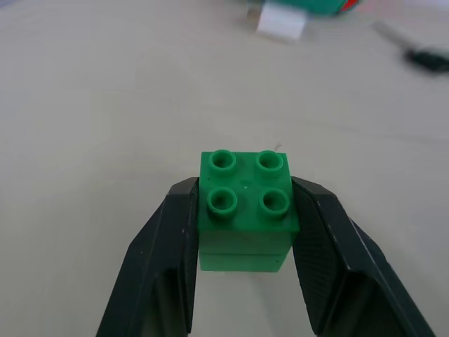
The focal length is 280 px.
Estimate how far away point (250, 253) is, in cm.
9.4
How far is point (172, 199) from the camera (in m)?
0.07
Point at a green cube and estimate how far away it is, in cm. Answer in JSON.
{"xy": [245, 204], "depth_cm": 8.6}
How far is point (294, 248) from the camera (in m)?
0.09
